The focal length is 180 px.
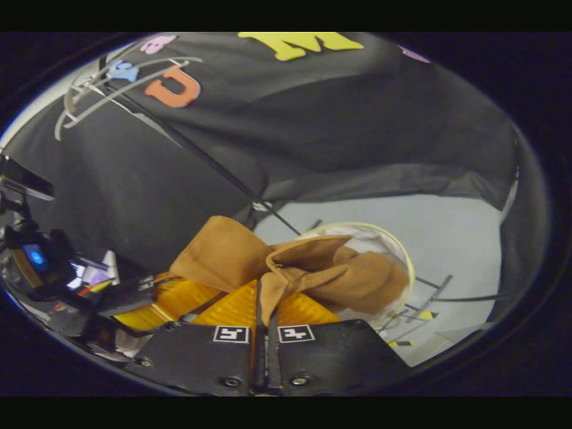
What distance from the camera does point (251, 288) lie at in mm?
128

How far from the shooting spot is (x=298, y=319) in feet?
0.285

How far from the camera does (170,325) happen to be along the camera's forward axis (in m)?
0.057

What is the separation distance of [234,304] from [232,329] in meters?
0.036

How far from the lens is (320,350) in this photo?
5.2 centimetres

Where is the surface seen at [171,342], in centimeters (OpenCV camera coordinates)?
(-4.8, 6.3, 4.5)

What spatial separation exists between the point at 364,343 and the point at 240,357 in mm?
55

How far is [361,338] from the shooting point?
5.7cm

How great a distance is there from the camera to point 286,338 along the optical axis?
0.202 feet

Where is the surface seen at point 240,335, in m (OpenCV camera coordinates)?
(-0.019, 0.063, 0.062)

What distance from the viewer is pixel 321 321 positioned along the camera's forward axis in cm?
8.4

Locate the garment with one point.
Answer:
(238, 257)

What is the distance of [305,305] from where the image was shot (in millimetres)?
102

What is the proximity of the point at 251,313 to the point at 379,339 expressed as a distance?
0.079 m
